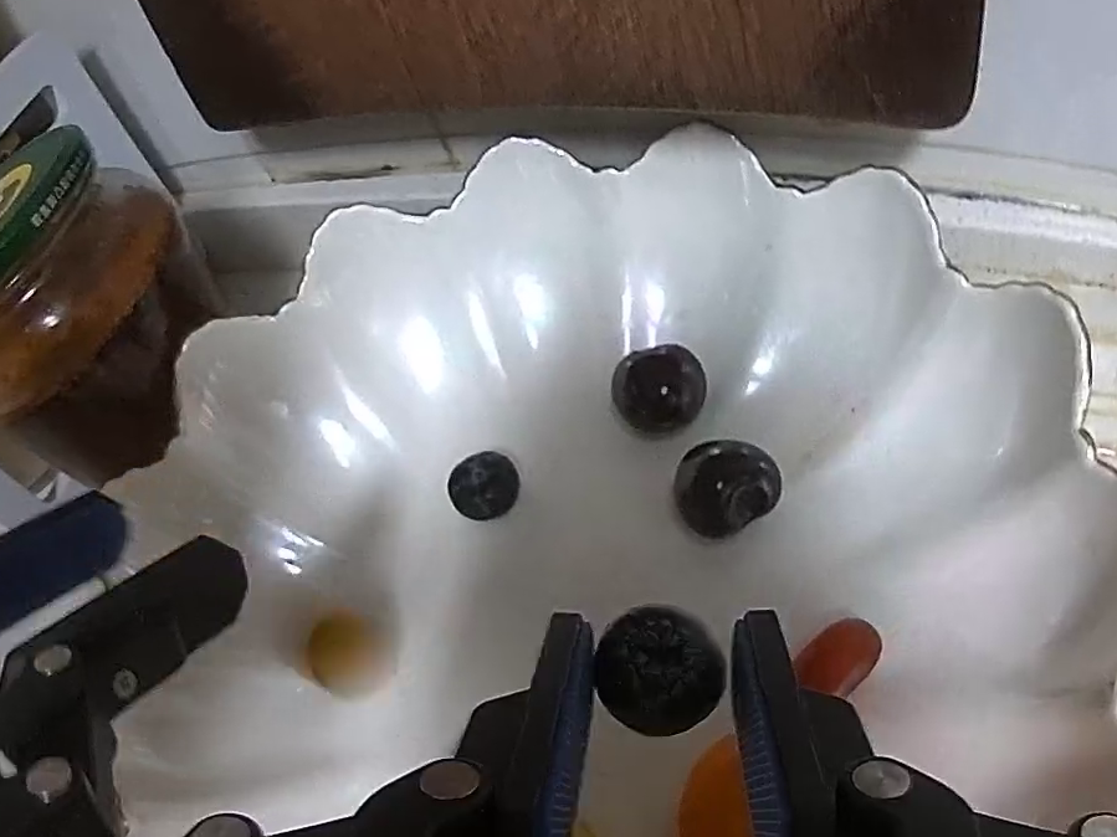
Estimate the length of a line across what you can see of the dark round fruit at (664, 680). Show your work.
True size ≈ 2.1 cm
Endpoints: (621, 616), (694, 725)
Size in pixels = √((694 - 621)² + (725 - 616)²) = 131 px
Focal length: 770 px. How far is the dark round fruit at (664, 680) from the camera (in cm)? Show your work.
Distance = focal length · true size / size in pixels = 770 · 2.1 / 131 = 12.3 cm
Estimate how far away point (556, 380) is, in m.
0.252
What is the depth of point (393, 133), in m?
0.276
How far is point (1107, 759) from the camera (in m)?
0.125
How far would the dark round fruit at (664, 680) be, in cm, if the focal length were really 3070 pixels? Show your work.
Distance = focal length · true size / size in pixels = 3070 · 2.1 / 131 = 49.2 cm
